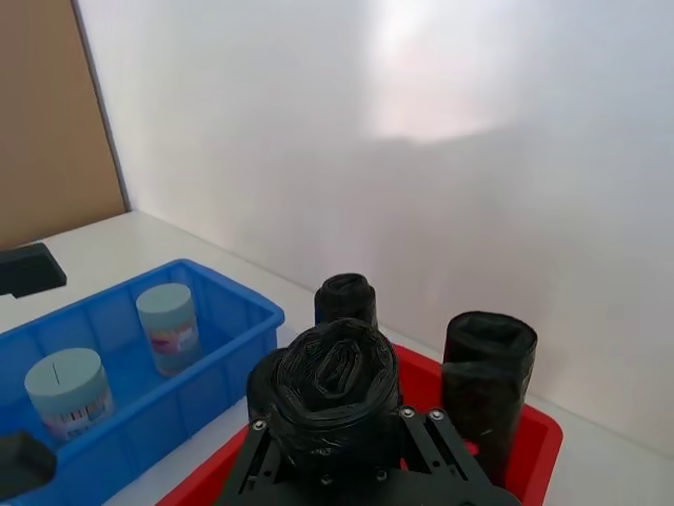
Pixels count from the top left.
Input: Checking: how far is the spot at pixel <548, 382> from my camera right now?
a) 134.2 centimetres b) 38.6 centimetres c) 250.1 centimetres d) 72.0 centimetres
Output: b)
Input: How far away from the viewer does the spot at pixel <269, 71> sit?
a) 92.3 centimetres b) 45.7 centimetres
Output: b)
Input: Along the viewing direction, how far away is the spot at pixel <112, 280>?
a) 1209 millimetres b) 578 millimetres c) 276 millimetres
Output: b)
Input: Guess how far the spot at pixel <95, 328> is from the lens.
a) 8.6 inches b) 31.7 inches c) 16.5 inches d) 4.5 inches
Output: c)
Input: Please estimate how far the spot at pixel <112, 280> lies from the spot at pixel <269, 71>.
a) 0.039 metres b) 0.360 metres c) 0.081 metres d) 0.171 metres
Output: b)
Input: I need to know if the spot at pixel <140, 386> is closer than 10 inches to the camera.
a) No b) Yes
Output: a)
